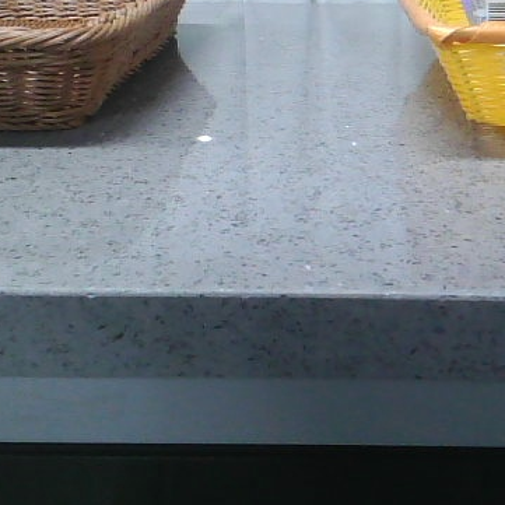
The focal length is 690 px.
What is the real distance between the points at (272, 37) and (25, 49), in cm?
52.2
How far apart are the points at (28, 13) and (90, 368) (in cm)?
50.2
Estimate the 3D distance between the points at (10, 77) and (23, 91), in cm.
1.1
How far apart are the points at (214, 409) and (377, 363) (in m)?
0.08
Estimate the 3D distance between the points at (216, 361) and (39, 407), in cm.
9.3
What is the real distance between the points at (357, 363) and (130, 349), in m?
0.09
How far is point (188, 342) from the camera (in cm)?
26.0
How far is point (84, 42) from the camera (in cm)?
35.8
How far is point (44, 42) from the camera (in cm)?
35.1
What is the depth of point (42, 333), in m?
0.26
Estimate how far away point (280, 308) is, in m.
0.25
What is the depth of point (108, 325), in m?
0.26
